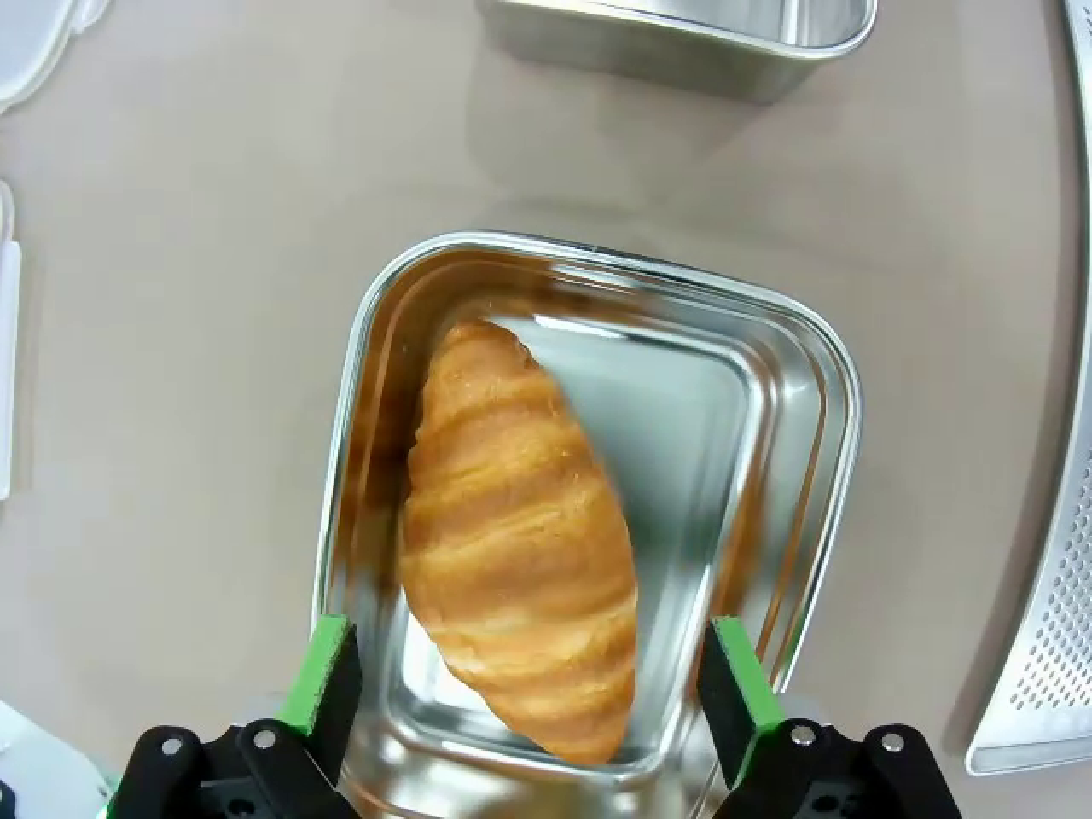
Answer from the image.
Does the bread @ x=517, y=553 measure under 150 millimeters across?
yes
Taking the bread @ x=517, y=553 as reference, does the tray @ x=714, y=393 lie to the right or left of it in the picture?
right
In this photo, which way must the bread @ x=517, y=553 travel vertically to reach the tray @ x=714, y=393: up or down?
up
